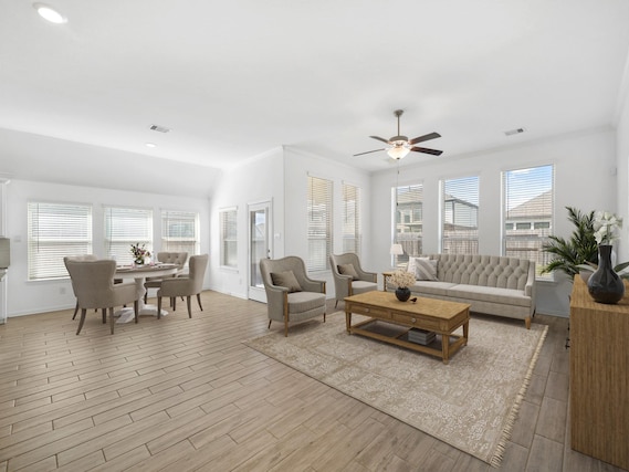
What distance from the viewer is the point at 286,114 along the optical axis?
158 inches

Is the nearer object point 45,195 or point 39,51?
point 39,51

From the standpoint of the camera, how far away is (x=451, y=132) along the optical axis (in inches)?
185

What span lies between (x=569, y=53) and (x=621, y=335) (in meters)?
2.56

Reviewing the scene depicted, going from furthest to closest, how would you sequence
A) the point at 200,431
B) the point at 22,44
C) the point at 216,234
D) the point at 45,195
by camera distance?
the point at 216,234, the point at 45,195, the point at 22,44, the point at 200,431

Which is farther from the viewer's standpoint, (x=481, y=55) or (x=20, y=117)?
(x=20, y=117)

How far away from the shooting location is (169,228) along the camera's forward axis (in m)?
7.05

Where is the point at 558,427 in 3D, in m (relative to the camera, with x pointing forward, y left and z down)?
(2.03, -1.73, 1.35)

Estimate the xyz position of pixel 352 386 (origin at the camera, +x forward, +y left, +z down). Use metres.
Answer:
(2.62, -0.34, 1.36)

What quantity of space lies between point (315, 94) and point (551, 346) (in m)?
4.16

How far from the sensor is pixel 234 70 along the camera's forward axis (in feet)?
9.73

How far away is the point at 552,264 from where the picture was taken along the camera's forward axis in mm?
4104

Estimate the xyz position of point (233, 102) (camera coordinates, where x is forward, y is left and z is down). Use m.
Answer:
(3.67, 1.01, -1.68)

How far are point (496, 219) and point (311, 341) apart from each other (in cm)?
425

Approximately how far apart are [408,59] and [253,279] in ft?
16.0

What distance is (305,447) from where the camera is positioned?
74.2 inches

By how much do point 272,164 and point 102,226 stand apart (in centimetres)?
384

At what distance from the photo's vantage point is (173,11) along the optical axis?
2195mm

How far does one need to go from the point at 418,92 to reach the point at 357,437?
11.5 feet

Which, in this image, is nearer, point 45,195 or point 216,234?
point 45,195

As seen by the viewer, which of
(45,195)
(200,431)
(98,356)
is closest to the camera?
(200,431)

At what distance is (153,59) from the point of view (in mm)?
2782

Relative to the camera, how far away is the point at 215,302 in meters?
6.09
